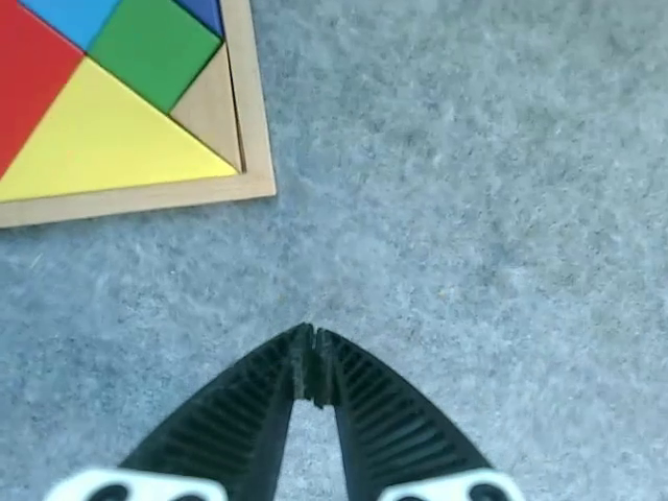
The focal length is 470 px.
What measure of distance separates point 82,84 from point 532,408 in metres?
0.236

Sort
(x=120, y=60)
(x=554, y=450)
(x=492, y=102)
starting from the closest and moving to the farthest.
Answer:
(x=120, y=60) → (x=492, y=102) → (x=554, y=450)

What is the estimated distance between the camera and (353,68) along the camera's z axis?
0.191 meters

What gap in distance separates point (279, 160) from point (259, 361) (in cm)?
10.8

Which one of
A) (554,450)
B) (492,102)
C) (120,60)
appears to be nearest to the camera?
(120,60)

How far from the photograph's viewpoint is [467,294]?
211mm

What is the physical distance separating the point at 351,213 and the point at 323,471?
12.0 cm

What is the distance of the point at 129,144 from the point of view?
0.181 meters

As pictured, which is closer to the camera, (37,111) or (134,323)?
(37,111)

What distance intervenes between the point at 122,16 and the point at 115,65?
0.018m

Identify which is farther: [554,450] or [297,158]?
[554,450]

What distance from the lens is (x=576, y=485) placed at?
23.1cm

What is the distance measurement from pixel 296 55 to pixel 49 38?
3.58 inches

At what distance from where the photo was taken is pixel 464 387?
218mm

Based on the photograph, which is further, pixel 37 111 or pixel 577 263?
pixel 577 263

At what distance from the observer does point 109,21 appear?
17.4 centimetres

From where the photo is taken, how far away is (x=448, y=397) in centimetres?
21.8

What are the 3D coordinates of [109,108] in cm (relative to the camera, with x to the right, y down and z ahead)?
(-9.0, -5.4, 17.9)

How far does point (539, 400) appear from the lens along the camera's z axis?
222 millimetres

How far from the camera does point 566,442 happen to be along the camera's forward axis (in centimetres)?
22.7

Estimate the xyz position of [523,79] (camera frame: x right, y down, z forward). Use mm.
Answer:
(74, -72, 197)

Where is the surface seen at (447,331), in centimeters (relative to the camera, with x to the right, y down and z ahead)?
(4.5, 3.6, 21.3)

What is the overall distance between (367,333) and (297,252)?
4.8 centimetres
